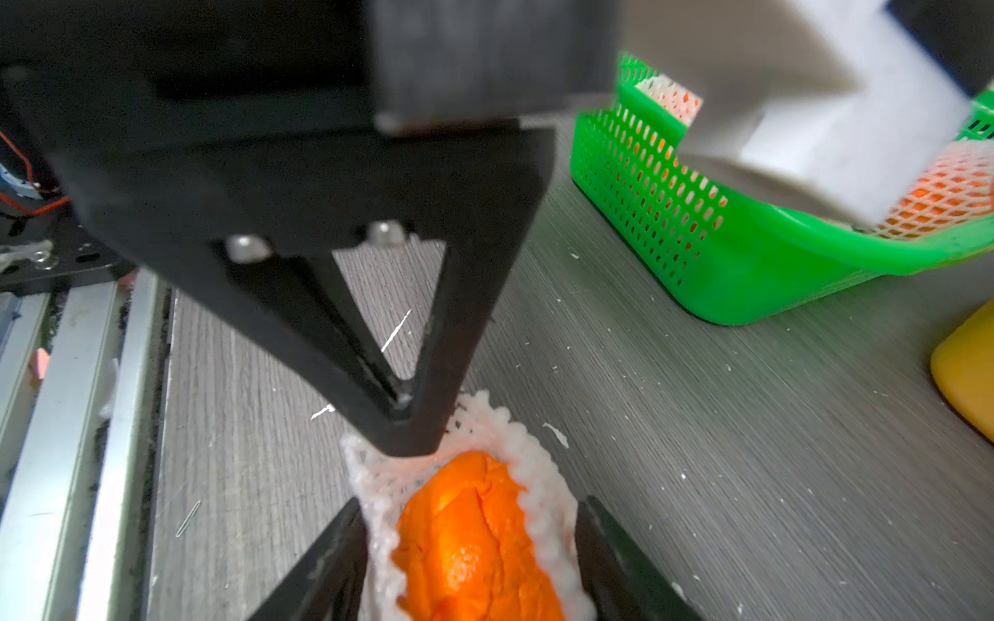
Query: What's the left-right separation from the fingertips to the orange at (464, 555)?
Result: 4 millimetres to the left
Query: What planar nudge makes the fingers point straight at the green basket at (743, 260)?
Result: 138 millimetres to the right, 30 millimetres up
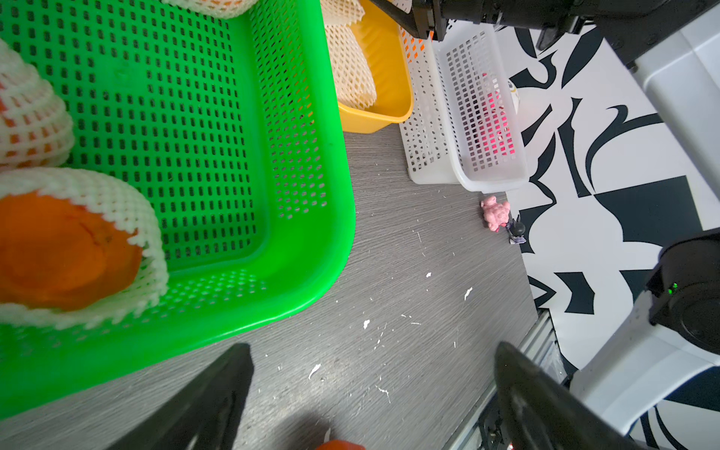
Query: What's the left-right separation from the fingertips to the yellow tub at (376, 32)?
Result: 14 millimetres to the right
